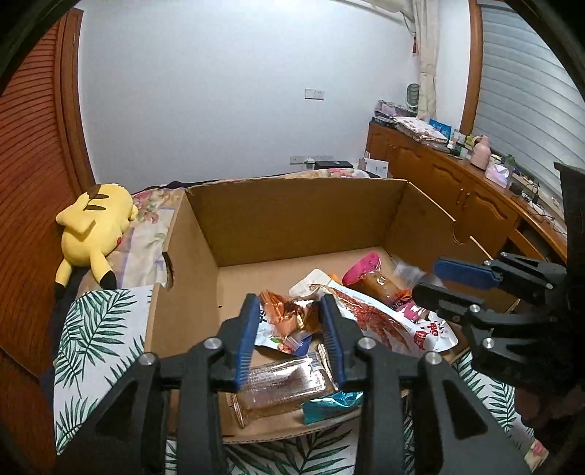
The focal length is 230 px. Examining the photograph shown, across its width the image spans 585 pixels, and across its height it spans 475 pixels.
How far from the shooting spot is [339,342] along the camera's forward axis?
81 millimetres

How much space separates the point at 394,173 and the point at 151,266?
5.950 ft

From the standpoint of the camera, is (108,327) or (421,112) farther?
(421,112)

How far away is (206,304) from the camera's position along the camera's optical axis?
216mm

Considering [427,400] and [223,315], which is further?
[223,315]

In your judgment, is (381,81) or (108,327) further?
(381,81)

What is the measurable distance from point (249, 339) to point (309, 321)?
4.4 centimetres

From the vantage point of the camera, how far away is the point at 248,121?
156.1 cm

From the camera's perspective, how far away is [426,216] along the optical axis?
0.862 feet

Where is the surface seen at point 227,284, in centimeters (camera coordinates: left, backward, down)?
(8.3, -28.4, 5.4)

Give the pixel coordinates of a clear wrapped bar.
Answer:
(282,380)

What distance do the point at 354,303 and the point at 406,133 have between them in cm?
169.0

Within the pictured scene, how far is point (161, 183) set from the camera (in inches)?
64.50

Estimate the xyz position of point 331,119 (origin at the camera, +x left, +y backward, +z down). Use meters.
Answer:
(-0.349, -1.736, -1.075)

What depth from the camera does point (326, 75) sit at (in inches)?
57.07

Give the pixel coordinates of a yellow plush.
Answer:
[95, 227]

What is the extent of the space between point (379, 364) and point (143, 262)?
765 millimetres

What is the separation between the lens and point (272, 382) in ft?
0.571

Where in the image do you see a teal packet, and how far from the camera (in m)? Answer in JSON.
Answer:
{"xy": [329, 406], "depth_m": 0.147}

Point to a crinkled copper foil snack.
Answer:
(293,318)

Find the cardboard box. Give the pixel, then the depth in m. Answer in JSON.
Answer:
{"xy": [293, 219], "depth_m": 0.286}

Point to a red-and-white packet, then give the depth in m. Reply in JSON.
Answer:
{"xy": [384, 322], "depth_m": 0.198}

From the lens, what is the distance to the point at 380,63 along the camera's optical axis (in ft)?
4.690
